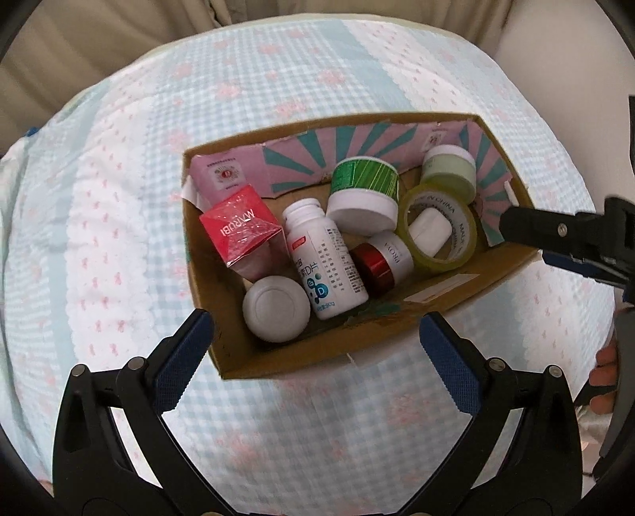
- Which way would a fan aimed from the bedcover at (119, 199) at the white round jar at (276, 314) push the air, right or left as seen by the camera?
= right
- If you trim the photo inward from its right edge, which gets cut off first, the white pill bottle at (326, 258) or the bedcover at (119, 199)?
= the white pill bottle
